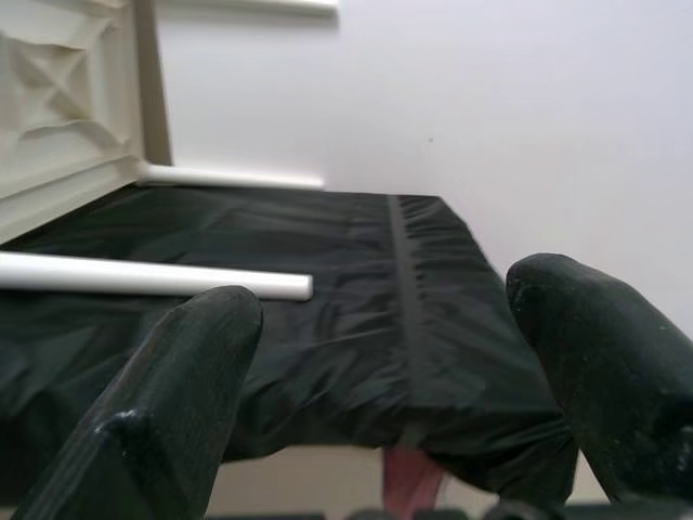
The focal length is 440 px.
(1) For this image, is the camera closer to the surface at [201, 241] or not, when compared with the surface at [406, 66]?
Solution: Yes
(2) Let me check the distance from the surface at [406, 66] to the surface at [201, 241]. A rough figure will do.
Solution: Around 55 cm
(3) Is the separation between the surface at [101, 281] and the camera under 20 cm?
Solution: No
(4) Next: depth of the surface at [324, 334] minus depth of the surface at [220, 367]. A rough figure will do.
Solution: Around 28 cm
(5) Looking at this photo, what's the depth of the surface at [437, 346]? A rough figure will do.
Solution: Around 37 cm
